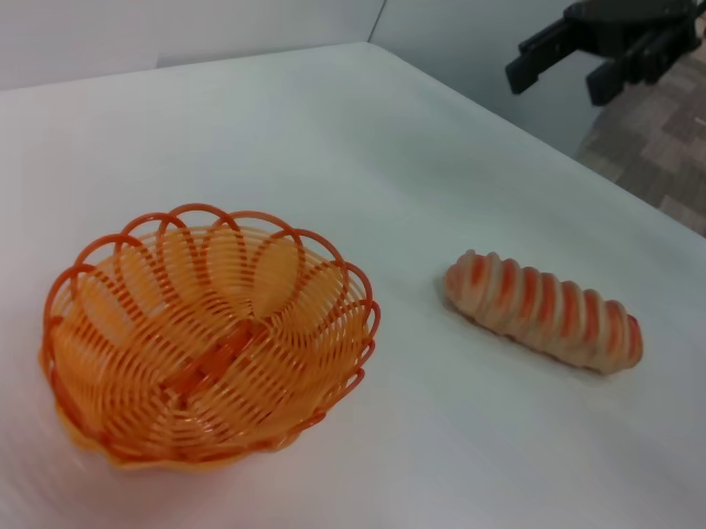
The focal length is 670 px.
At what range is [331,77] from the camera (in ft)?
2.389

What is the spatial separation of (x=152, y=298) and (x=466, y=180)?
394mm

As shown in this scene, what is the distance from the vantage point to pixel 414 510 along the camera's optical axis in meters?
0.311

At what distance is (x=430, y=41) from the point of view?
2.862 feet

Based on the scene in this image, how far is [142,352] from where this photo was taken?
1.008ft

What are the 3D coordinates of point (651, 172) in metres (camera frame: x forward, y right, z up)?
(2.972, 1.339, 0.418)

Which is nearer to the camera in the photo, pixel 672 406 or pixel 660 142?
pixel 672 406

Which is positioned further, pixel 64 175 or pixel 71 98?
pixel 71 98

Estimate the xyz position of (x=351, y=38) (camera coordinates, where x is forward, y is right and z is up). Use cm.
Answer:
(83.5, 0.7, 28.5)

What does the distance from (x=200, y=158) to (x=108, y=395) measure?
243mm

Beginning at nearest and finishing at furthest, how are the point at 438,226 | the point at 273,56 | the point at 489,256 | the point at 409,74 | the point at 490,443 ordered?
the point at 490,443
the point at 489,256
the point at 438,226
the point at 273,56
the point at 409,74

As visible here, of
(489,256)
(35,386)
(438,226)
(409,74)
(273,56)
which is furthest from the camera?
(409,74)

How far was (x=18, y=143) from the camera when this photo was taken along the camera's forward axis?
1.370 feet

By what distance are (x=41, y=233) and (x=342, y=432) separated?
0.631 feet

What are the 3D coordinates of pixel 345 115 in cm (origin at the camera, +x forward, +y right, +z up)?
(66.0, 0.0, 15.0)

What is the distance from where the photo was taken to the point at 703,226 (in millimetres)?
2665

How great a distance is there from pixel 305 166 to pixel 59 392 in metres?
0.328

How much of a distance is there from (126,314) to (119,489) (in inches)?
3.17

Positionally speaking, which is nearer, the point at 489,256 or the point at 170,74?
the point at 489,256

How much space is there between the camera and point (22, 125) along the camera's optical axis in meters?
0.435

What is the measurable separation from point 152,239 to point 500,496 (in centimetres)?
21.5

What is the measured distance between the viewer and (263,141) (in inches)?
21.55

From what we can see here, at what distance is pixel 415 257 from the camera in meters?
0.495
